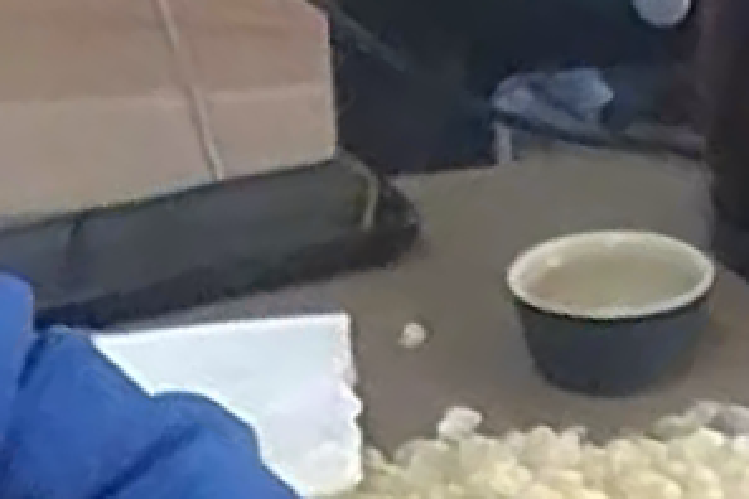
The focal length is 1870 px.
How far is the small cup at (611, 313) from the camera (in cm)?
53.6
